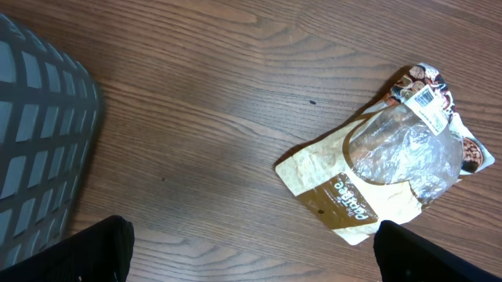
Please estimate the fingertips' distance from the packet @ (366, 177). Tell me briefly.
Something like 0.223m.
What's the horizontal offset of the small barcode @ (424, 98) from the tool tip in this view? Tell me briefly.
0.197m to the right, more or less.
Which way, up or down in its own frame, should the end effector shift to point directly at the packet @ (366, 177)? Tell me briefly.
Move down.
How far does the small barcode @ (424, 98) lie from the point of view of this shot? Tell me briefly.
Approximately 0.288m.
